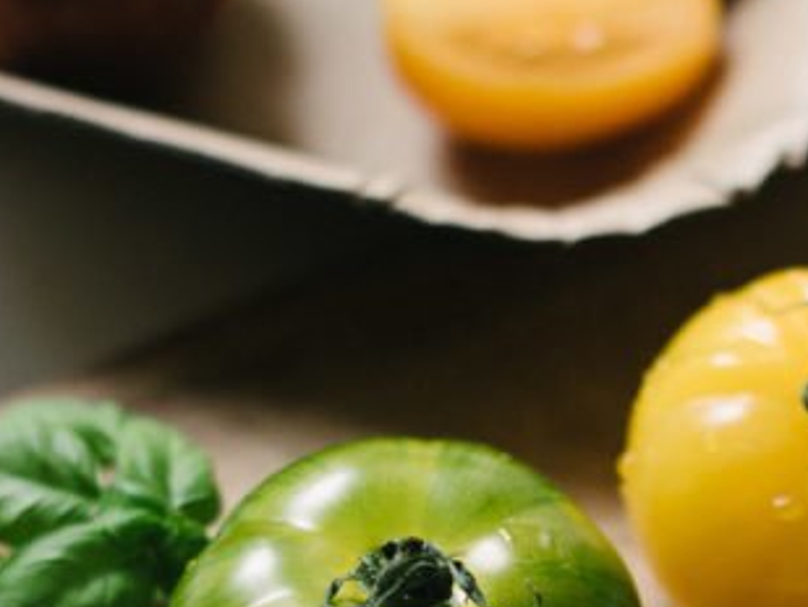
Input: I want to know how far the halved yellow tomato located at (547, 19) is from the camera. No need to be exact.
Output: Approx. 632 mm
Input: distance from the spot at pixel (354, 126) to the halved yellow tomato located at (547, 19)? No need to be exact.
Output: Approx. 43 mm
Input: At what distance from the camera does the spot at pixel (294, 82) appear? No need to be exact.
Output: Approx. 658 mm
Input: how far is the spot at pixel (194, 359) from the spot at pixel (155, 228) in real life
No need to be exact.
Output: Approx. 48 mm
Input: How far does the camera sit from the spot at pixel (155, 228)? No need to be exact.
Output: Approx. 655 mm
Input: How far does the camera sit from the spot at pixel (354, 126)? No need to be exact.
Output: Approx. 651 mm
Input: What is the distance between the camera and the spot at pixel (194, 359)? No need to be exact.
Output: Approx. 616 mm
